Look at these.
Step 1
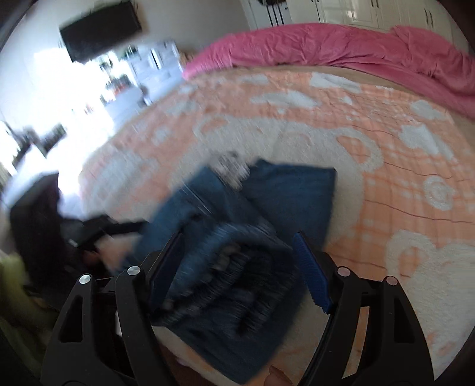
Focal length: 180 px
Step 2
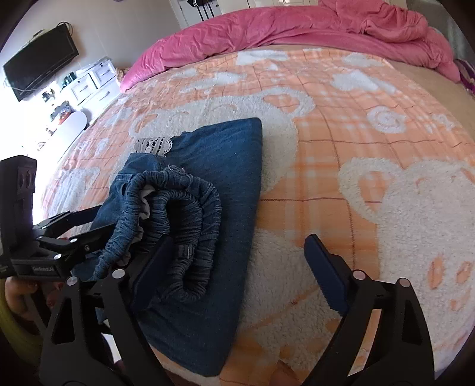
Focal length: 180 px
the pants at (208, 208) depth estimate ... 12.3 centimetres
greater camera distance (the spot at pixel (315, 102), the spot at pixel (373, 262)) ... the spot at pixel (315, 102)
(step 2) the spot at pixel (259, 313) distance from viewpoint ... 10.1 centimetres
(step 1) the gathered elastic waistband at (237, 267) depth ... 12.5 centimetres
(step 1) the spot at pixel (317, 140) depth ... 26.8 centimetres
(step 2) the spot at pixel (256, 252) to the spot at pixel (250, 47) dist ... 78.6 centimetres
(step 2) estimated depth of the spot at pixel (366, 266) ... 9.4 centimetres
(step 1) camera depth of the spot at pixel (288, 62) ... 61.4 centimetres
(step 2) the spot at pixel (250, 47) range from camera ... 58.9 centimetres
